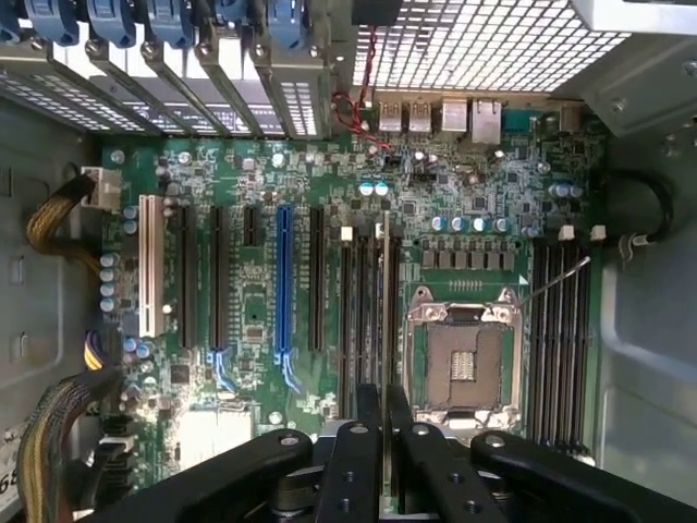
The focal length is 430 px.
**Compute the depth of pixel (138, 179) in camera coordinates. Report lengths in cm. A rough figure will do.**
The camera is 27 cm from pixel (138, 179).

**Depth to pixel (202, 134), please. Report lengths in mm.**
Maybe 260 mm.

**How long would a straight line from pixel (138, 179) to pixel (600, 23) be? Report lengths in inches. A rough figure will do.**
Around 10 in.

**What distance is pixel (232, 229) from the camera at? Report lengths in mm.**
The depth is 271 mm.

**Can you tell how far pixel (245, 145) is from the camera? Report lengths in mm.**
It's 269 mm away.

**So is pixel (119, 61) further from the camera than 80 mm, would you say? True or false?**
True

